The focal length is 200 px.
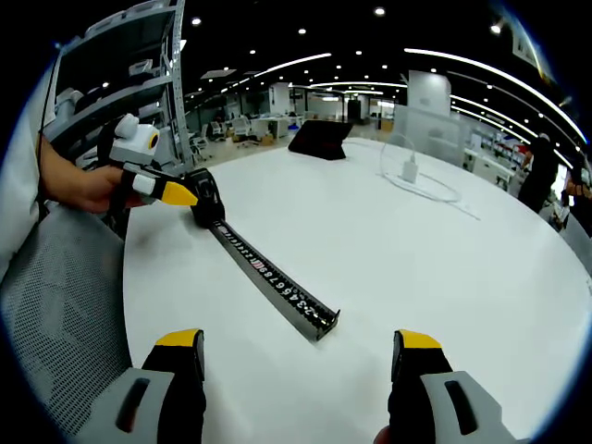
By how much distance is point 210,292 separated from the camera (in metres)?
0.184

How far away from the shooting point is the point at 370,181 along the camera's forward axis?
398mm

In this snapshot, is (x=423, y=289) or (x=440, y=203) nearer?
(x=423, y=289)

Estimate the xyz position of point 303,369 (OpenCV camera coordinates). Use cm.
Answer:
(0.4, 10.2, 12.4)

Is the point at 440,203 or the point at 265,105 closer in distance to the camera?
the point at 440,203

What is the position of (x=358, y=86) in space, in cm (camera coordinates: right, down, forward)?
(178.6, -444.2, 441.9)

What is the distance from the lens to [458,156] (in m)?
0.771

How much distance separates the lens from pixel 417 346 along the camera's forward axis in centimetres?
7.3

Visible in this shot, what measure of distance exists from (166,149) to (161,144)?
0.153ft

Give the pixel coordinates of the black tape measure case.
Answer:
(205, 190)

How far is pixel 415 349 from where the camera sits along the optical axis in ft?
0.235

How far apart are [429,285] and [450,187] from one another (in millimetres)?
388

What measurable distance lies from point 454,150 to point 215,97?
19.748 feet

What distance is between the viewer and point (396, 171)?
46.5 cm

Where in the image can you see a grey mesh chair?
(55, 306)

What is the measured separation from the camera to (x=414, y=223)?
273 mm

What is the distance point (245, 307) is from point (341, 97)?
6219 millimetres

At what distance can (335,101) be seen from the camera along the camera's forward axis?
4.723m

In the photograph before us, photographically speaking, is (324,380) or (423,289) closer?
(324,380)
